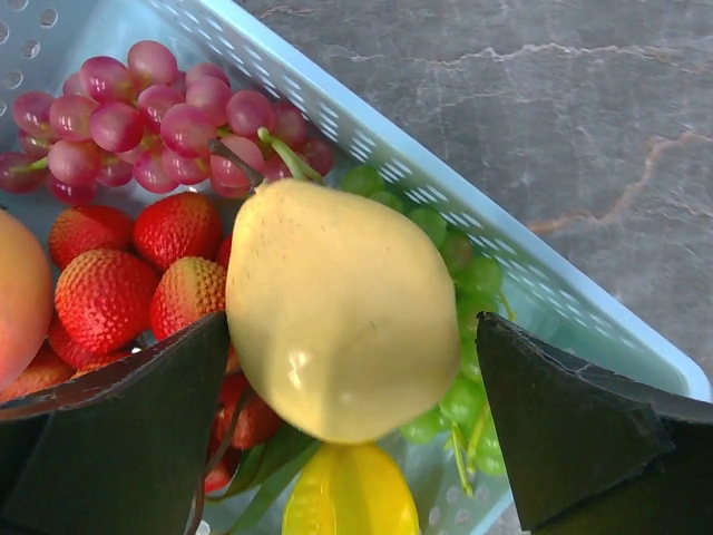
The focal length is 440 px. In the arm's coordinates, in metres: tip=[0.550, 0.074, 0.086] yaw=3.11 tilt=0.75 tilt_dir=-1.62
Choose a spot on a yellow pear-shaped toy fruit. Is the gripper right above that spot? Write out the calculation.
Yellow pear-shaped toy fruit: at (340, 294)
Going straight down, the gripper lands at: (351, 318)
Offset right in the image ≈ -0.003 m
Offset up in the image ≈ 0.014 m
Image right, in the arm's axes = (cos(yaw), sin(yaw)) = (cos(3.11), sin(3.11)) = (-1.000, 0.032)
Image up, in the arm's axes = (-sin(yaw), cos(yaw)) = (-0.032, -1.000)
Move = offset right × image right + offset up × image up = -0.003 × (-1.000, 0.032) + 0.014 × (-0.032, -1.000) = (0.003, -0.014) m
Goal = tip + move = (0.550, 0.074) + (0.003, -0.014) = (0.553, 0.060) m
Distance to move = √(0.003² + (-0.014)²) = 0.014 m
Lined up (within 0.02 m)? 0.014 < 0.02, so yes
